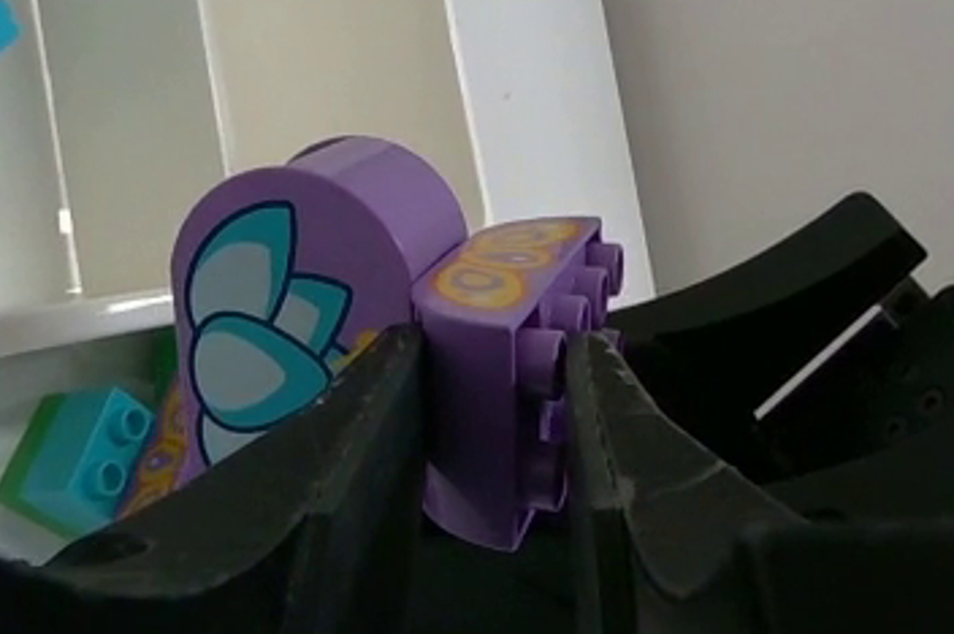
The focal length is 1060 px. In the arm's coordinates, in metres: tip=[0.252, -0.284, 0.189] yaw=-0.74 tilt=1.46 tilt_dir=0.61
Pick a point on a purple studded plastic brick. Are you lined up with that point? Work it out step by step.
Purple studded plastic brick: pixel (527, 285)
Spot straight below the gripper: (511, 349)
Gap right in the picture ≈ -0.001 m
Gap up in the picture ≈ 0.009 m
Picture right, in the arm's axes = (cos(yaw), sin(yaw)) = (cos(-0.74), sin(-0.74)) = (0.738, -0.674)
Picture up, in the arm's axes = (-sin(yaw), cos(yaw)) = (0.674, 0.738)
Move = gap right × picture right + gap up × picture up = -0.001 × (0.738, -0.674) + 0.009 × (0.674, 0.738) = (0.005, 0.007) m
Goal = tip + move = (0.252, -0.284) + (0.005, 0.007) = (0.257, -0.277) m
Distance to move = √(0.005² + 0.007²) = 0.009 m
Lined up (within 0.02 m)? 0.009 < 0.02, so yes
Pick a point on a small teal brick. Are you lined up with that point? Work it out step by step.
Small teal brick: pixel (74, 461)
Spot straight below the gripper: (511, 349)
Gap right in the picture ≈ 0.058 m, ignoring height (the point only appears left of the landing spot because of the viewpoint)
Gap up in the picture ≈ 0.014 m, ignoring height (the point only appears below the landing spot because of the viewpoint)
Picture right, in the arm's axes = (cos(yaw), sin(yaw)) = (cos(-0.74), sin(-0.74)) = (0.738, -0.674)
Picture up, in the arm's axes = (-sin(yaw), cos(yaw)) = (0.674, 0.738)
Move = gap right × picture right + gap up × picture up = 0.058 × (0.738, -0.674) + 0.014 × (0.674, 0.738) = (0.052, -0.029) m
Goal = tip + move = (0.252, -0.284) + (0.052, -0.029) = (0.304, -0.313) m
Distance to move = √(0.052² + (-0.029)²) = 0.060 m
Lined up (within 0.02 m)? 0.060 ≥ 0.02, so no
